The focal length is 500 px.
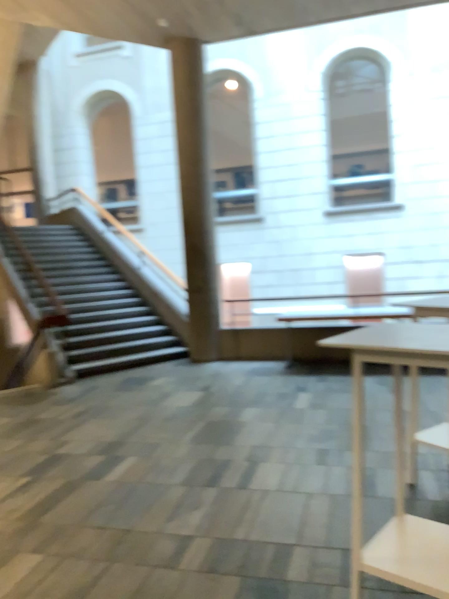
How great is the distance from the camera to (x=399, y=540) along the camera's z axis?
6.99ft

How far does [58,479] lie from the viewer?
12.0 ft

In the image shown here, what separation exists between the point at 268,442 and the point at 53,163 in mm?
2653

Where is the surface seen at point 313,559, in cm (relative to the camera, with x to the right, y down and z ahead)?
(44, 130, 251)

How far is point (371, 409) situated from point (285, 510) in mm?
1853

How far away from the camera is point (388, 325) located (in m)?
2.03

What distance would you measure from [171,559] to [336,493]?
1.14 m

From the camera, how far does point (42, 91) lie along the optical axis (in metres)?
3.47

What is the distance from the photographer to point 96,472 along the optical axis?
3734 millimetres

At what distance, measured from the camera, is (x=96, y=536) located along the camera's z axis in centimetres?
285

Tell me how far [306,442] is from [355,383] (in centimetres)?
225

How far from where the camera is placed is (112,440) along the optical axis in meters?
4.40

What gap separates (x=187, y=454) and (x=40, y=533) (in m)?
1.31

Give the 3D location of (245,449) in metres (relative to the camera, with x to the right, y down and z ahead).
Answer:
(0.16, 1.20, 3.99)

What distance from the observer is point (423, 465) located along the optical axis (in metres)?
3.25

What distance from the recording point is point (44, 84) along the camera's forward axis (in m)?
3.48

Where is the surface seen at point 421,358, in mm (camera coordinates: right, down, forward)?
(693, 214, 1791)
